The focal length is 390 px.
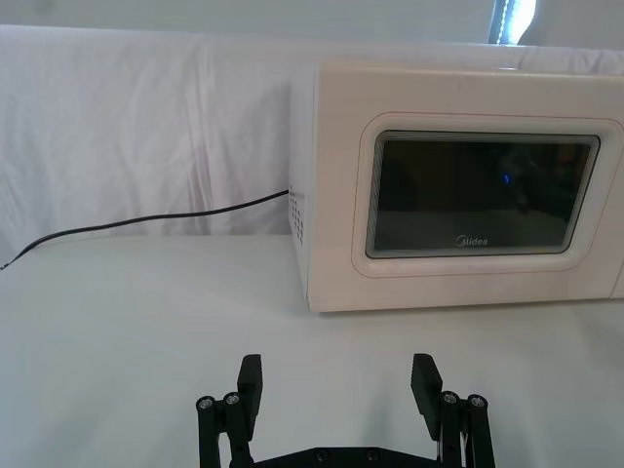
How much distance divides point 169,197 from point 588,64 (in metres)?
0.75

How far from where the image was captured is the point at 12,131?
58.4cm

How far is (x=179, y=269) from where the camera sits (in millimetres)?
514

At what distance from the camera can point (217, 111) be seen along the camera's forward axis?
61.4 centimetres

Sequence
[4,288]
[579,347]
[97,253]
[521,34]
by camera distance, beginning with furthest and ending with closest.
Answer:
[521,34]
[97,253]
[4,288]
[579,347]

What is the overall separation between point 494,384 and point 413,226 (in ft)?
0.51

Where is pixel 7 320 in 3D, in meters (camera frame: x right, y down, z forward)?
(-0.325, 0.091, 0.404)

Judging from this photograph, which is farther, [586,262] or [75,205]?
[75,205]

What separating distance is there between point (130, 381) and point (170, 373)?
3.3cm

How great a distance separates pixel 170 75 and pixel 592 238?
0.60m

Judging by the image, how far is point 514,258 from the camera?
1.337ft

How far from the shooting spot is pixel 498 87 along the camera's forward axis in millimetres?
328

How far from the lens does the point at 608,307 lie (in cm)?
44.2

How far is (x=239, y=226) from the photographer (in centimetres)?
68.1

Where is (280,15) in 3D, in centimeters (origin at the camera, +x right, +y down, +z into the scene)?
(-7.2, -45.3, 79.4)

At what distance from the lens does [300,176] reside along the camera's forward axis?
44.4 cm

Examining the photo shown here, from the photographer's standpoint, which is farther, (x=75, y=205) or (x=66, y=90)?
(x=75, y=205)

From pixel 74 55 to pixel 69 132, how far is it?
113 mm

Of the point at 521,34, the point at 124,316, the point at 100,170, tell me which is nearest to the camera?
the point at 124,316

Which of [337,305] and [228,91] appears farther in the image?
[228,91]

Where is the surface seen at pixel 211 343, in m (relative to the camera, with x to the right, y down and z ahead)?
(-0.102, 0.108, 0.378)

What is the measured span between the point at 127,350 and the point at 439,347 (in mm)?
299

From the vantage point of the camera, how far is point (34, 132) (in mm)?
589
